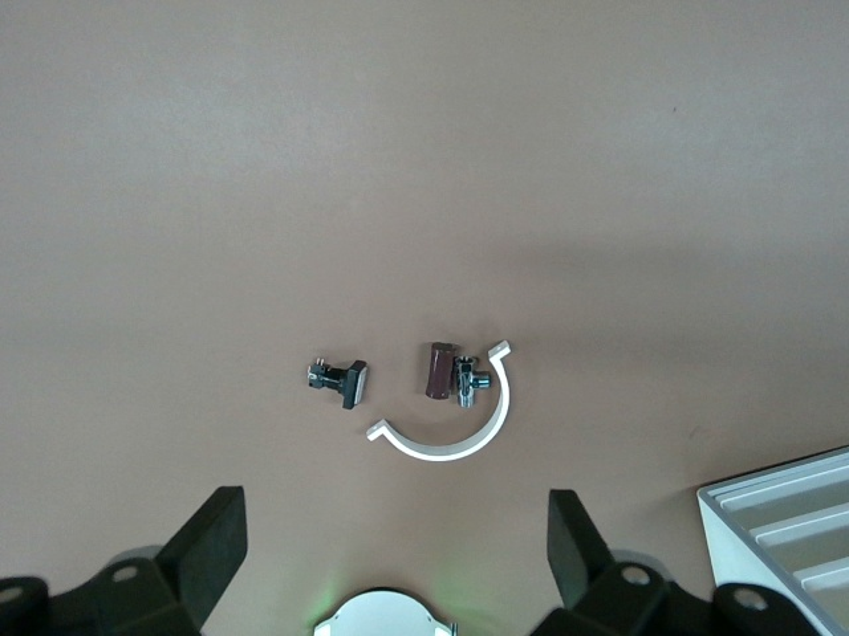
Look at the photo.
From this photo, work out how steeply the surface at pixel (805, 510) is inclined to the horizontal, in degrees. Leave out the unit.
76
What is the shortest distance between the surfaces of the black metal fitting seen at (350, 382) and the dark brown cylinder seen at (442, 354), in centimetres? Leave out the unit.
6.9
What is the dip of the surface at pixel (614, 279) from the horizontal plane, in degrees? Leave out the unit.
0
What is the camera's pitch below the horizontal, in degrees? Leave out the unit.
75
